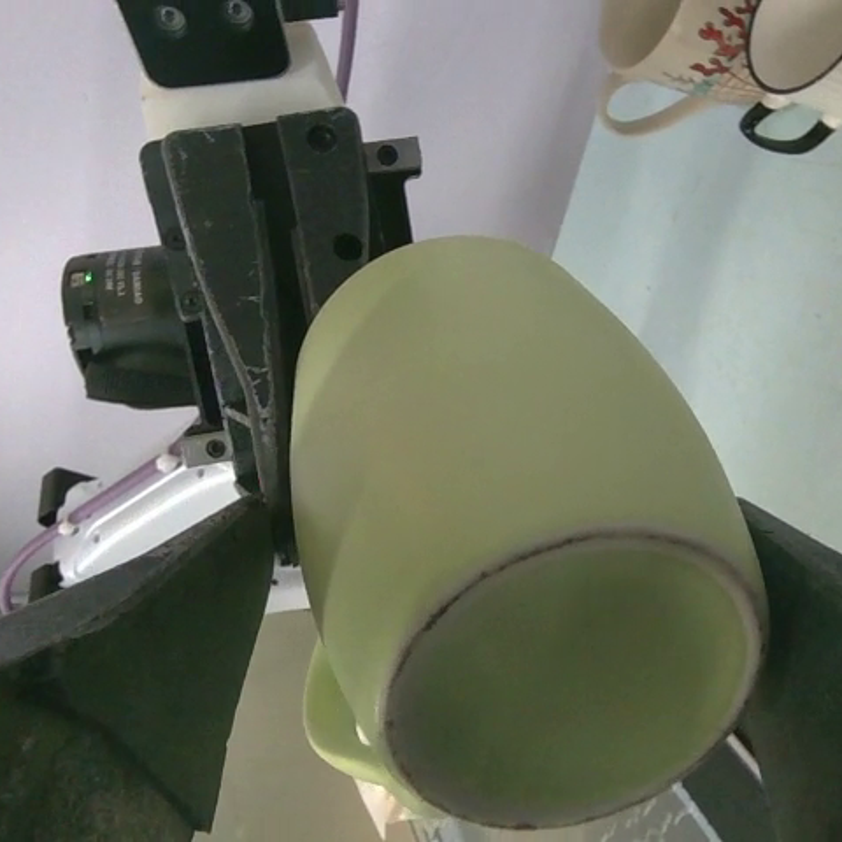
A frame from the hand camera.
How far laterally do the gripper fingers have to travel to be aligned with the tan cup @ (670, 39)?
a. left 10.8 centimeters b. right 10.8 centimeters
b
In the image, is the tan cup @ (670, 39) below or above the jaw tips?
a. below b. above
b
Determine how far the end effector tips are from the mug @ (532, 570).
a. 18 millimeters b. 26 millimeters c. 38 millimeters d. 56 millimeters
d
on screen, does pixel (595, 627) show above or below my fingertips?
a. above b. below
b
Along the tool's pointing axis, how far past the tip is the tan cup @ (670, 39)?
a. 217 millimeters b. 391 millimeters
b
